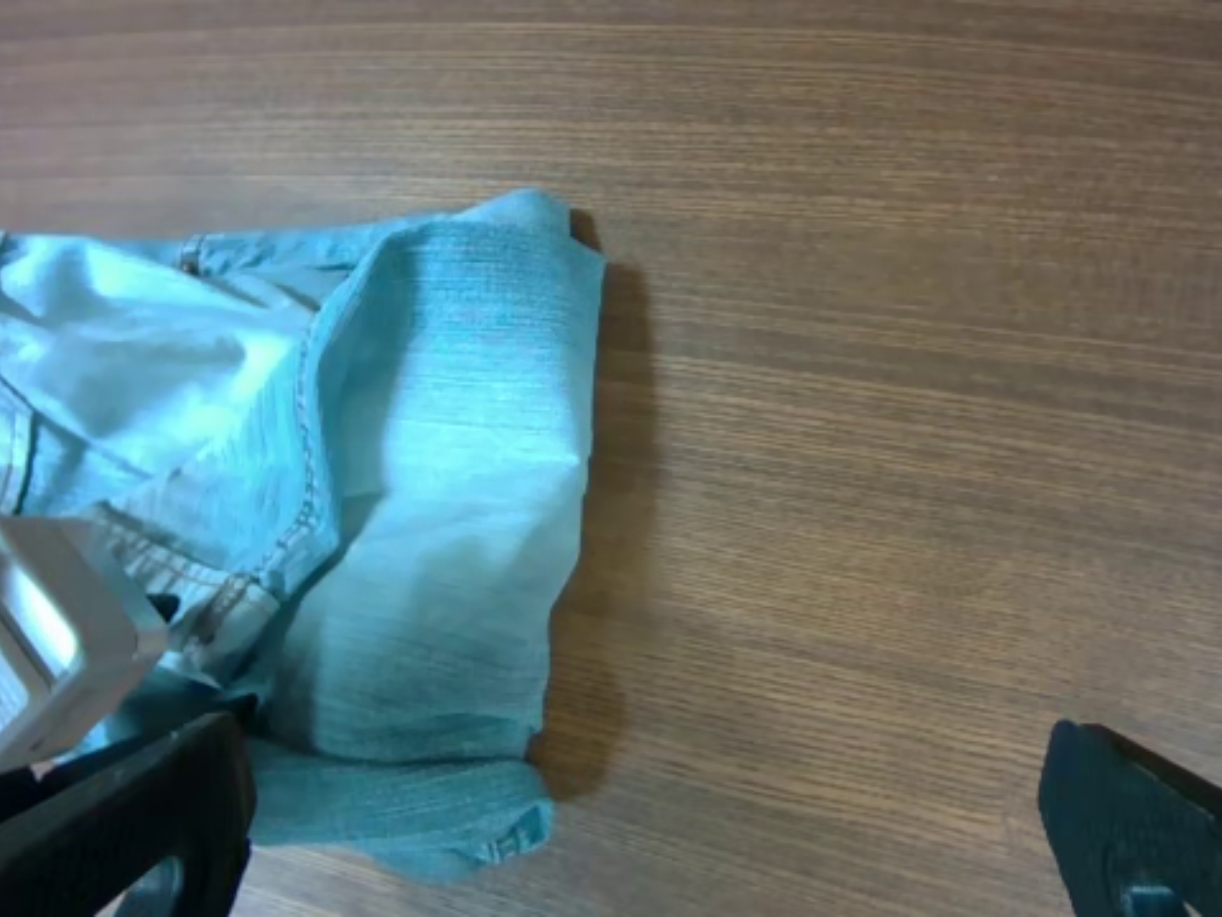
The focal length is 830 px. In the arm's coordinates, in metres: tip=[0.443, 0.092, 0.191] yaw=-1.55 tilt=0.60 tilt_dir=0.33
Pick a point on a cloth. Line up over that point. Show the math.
Cloth: at (291, 398)
Going straight down, the gripper lands at: (781, 633)
Offset right in the picture ≈ -0.174 m
Offset up in the picture ≈ 0.082 m
Picture right, in the arm's axes = (cos(yaw), sin(yaw)) = (cos(-1.55), sin(-1.55)) = (0.021, -1.000)
Picture up, in the arm's axes = (-sin(yaw), cos(yaw)) = (1.000, 0.021)
Move = offset right × picture right + offset up × picture up = -0.174 × (0.021, -1.000) + 0.082 × (1.000, 0.021) = (0.078, 0.176) m
Goal = tip + move = (0.443, 0.092) + (0.078, 0.176) = (0.521, 0.268) m
Length of the move = √(0.078² + 0.176²) = 0.193 m
Lined up before the move (within 0.02 m)? 0.193 ≥ 0.02, so no
